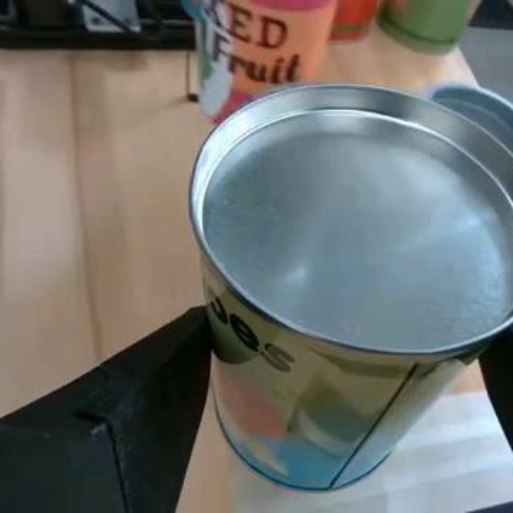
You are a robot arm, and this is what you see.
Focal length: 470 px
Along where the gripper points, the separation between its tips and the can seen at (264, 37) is five inches.
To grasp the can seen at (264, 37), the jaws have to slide left.
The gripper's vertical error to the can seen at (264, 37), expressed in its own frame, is three inches up.
